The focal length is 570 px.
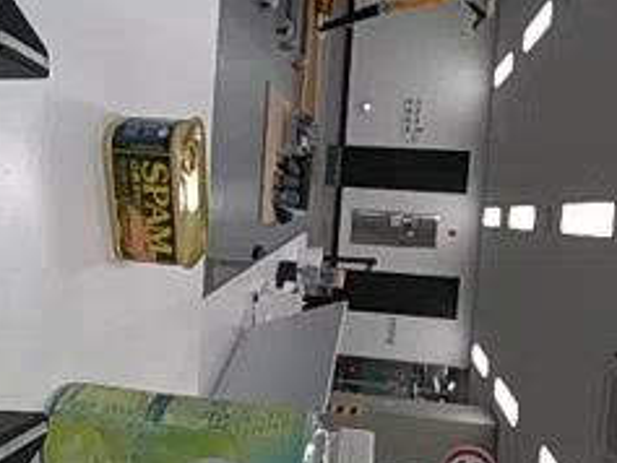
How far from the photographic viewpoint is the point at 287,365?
1023 millimetres

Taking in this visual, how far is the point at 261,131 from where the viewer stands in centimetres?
456.9

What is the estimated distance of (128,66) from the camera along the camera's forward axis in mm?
397

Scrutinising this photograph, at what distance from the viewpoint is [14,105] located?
0.910ft

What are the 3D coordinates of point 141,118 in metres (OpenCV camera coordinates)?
(-0.122, -0.083, 0.415)

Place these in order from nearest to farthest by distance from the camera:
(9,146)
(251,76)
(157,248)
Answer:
(9,146) → (157,248) → (251,76)

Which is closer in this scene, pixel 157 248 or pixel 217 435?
pixel 217 435

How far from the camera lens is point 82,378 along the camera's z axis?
35.3cm

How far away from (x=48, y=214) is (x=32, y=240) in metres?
0.02

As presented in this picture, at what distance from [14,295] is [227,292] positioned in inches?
32.08

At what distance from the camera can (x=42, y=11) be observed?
29.7cm

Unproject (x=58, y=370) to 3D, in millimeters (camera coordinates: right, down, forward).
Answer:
(-147, 82, 326)

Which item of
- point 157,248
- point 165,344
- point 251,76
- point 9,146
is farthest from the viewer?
point 251,76

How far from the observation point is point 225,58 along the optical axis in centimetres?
361.6

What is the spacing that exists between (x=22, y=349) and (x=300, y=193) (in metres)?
5.20

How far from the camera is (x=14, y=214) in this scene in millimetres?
282

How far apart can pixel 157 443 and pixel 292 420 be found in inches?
2.85

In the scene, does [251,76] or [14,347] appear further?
[251,76]

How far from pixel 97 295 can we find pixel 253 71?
13.422 feet

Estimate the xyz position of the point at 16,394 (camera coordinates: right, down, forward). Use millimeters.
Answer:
(-153, 86, 290)

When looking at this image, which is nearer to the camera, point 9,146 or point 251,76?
point 9,146

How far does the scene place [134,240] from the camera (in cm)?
37.6

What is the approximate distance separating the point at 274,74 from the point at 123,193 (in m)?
4.63
